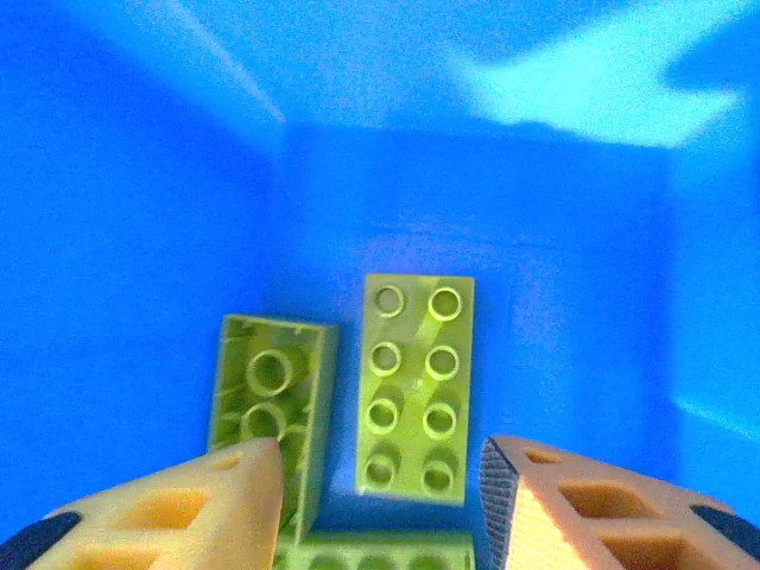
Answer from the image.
Prompt: how wide the lime-green lego seen at (418,315) is? In m, please.
Response: 0.03 m.

Prompt: What's the distance from my viewpoint to the lime-green lego seen at (418,315)? In m, please.
Response: 0.14 m.

Prompt: What's the physical length of the lime-green lego seen at (418,315)? In m, please.
Response: 0.06 m.

